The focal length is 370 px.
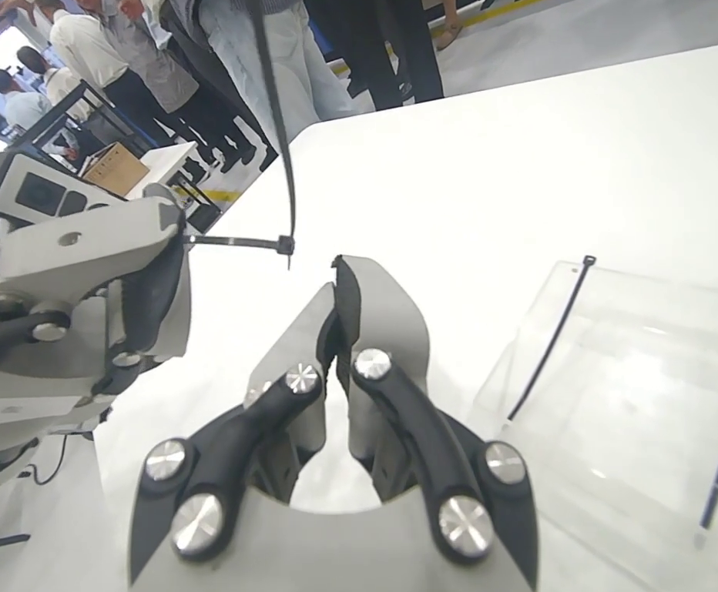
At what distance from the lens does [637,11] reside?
128.5cm

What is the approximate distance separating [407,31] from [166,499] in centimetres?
168.2

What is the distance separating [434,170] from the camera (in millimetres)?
358

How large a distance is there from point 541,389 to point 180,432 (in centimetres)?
30.9

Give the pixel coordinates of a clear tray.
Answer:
(647, 361)

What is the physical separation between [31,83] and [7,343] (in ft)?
12.707

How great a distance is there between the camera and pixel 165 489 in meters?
0.062

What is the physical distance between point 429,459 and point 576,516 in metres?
0.145

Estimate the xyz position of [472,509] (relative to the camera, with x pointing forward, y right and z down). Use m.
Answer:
(0.059, 0.019, 0.035)

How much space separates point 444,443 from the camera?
0.229 ft

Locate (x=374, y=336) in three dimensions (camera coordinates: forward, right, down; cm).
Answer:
(9.4, 0.5, 1.1)

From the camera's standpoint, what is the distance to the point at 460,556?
0.054 meters

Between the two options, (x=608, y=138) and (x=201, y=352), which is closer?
(x=608, y=138)

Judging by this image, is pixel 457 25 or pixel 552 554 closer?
pixel 552 554

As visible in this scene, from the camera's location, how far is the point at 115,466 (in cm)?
34.6

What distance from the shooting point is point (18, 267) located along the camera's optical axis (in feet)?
0.283

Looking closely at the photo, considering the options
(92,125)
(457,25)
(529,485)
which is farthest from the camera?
(92,125)

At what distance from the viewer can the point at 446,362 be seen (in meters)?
0.236
